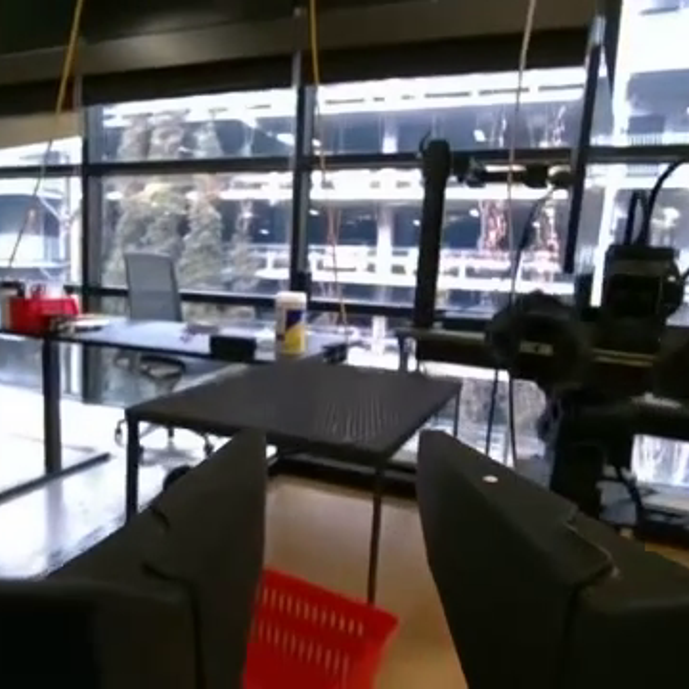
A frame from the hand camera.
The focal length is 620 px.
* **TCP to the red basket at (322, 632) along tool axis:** 9.4 inches
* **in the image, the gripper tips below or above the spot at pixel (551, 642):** above
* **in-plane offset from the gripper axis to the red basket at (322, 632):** right by 0.6 inches, down by 10.8 inches
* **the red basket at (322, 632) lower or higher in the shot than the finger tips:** lower
